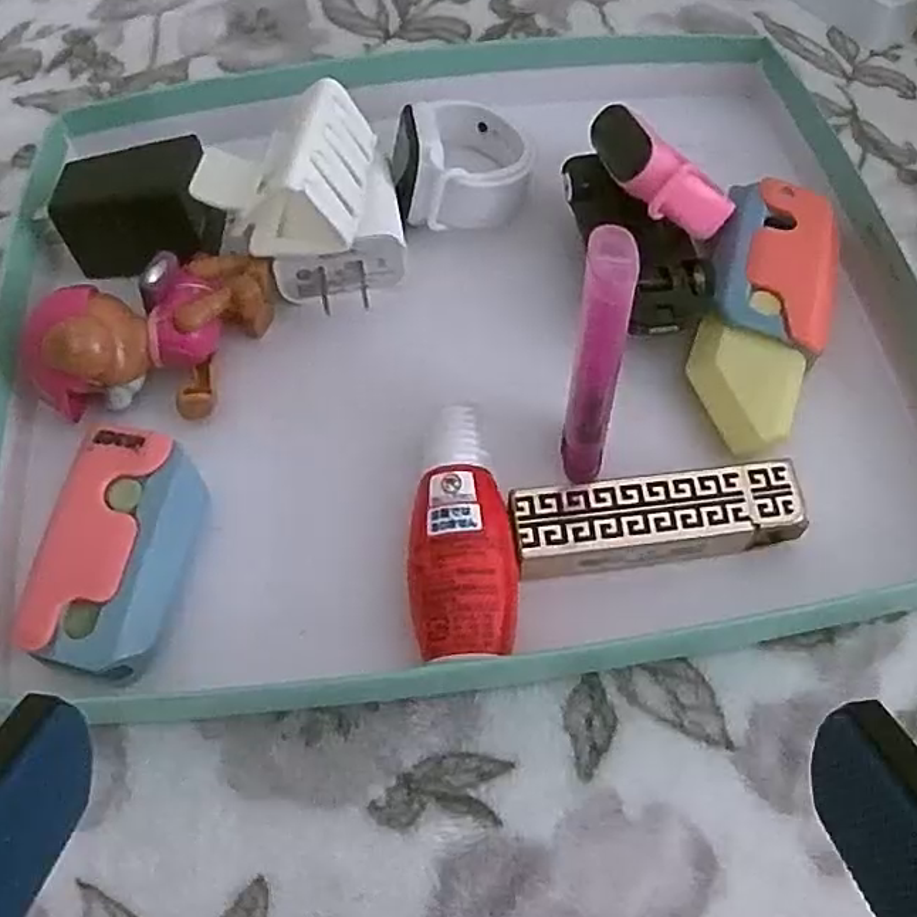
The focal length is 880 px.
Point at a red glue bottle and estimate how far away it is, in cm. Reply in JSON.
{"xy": [460, 569], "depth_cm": 21.5}
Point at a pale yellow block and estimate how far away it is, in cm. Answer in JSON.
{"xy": [741, 378], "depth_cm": 24.5}
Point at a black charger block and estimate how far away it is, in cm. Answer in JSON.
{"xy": [125, 200], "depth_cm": 26.3}
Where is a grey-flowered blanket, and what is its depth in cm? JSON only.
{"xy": [514, 880], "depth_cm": 19.5}
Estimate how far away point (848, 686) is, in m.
0.215
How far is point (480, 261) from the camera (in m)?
0.289
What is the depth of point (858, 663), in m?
0.218
